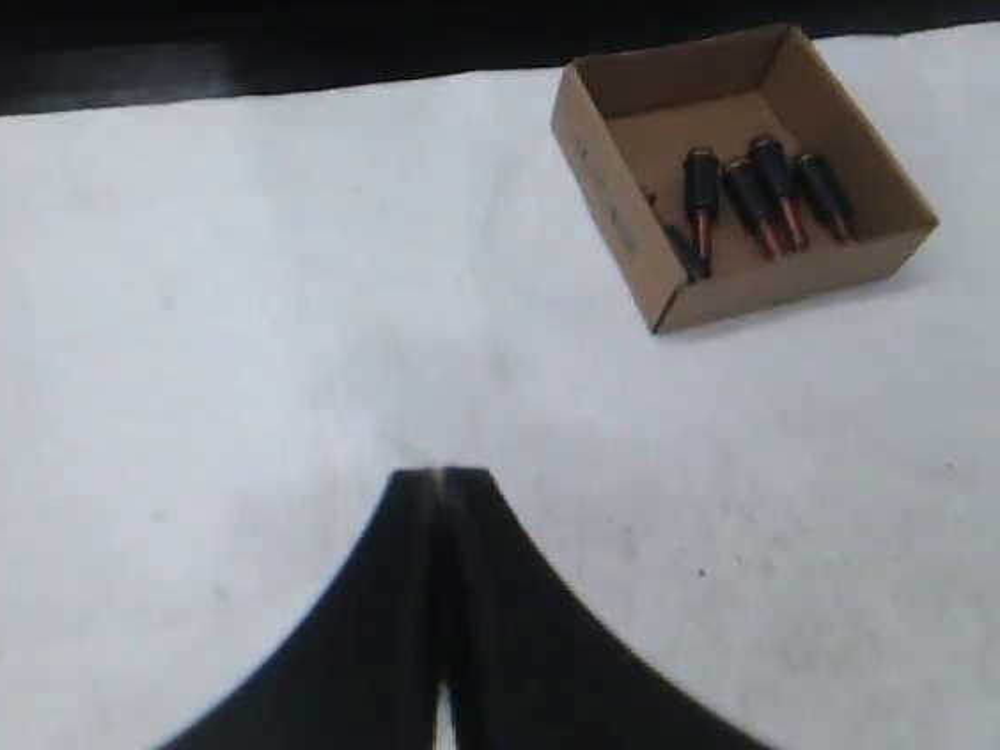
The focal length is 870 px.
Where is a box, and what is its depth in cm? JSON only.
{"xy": [632, 110], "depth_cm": 63.2}
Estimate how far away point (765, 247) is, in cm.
55.5
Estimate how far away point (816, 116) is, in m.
0.61
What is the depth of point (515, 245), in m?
0.55
